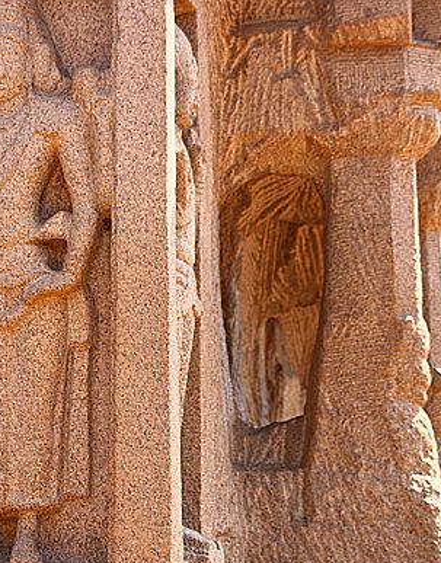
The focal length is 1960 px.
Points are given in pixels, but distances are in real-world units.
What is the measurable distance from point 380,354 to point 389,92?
1.22m

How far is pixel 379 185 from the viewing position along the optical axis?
9.12 meters

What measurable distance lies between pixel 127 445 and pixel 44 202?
3.66ft

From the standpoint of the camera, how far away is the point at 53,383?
7977mm

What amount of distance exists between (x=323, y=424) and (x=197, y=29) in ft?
6.15

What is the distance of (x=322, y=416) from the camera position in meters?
8.93

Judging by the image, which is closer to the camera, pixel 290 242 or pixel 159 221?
pixel 159 221

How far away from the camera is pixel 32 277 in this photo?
26.1 ft

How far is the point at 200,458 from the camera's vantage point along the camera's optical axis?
840 cm

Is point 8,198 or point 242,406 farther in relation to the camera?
point 242,406

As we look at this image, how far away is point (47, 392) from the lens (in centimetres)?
796

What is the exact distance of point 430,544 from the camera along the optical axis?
28.6ft

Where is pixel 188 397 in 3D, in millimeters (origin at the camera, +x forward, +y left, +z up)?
(8458, 139, -504)

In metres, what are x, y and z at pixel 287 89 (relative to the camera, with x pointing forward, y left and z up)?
(9.23, -0.32, 0.90)

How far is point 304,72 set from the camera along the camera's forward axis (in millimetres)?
9241

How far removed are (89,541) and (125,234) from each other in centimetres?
125

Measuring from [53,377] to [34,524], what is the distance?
1.98ft

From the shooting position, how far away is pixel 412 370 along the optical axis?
8934 millimetres

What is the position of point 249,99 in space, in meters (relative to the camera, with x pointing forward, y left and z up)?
(9.25, -0.14, 0.86)

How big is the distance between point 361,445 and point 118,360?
1.51 meters

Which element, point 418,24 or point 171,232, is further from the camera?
point 418,24
